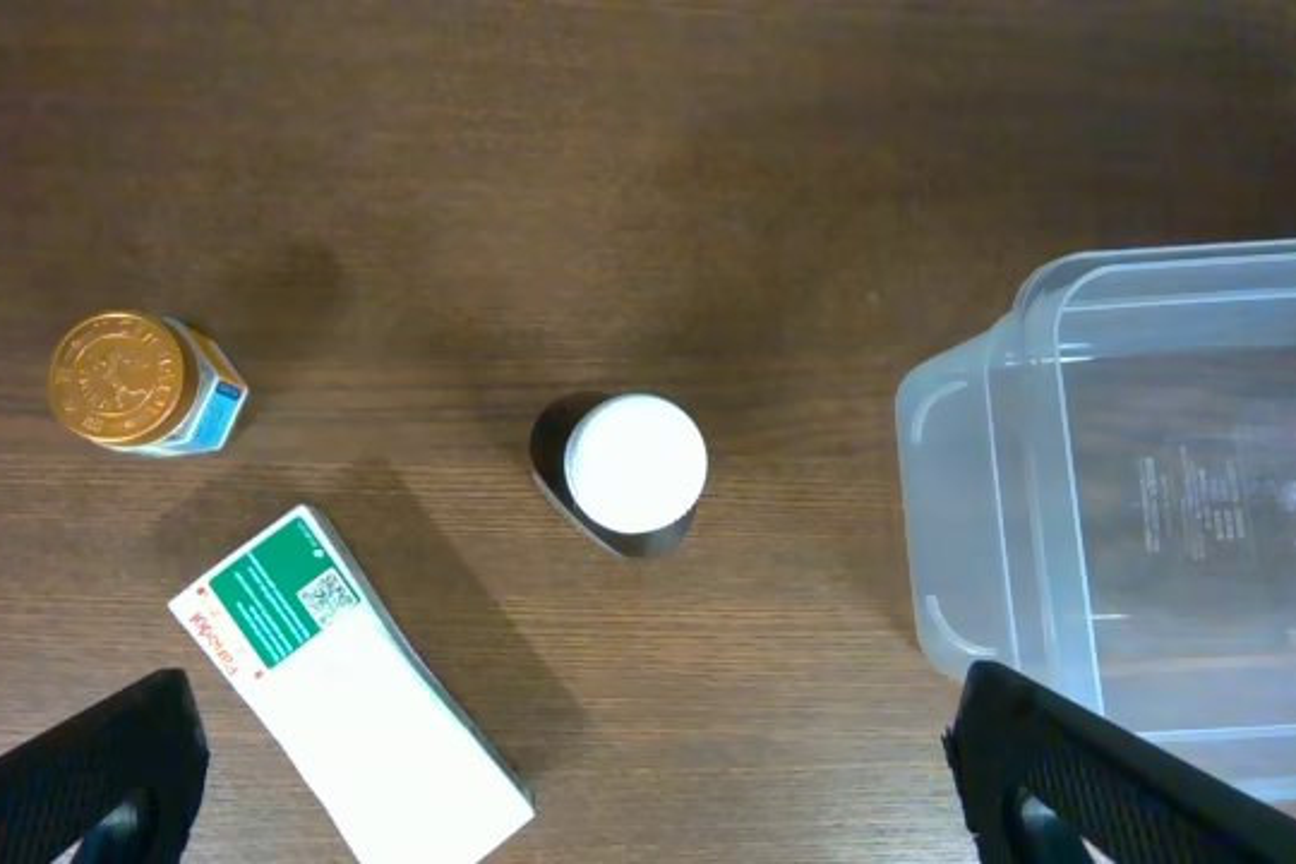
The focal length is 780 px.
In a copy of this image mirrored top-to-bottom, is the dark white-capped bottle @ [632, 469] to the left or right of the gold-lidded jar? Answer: right
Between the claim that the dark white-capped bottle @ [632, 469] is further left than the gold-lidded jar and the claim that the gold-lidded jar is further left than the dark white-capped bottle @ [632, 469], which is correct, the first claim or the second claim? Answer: the second claim
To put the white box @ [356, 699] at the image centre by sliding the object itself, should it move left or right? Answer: right
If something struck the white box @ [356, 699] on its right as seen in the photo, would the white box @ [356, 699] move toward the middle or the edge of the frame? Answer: the edge
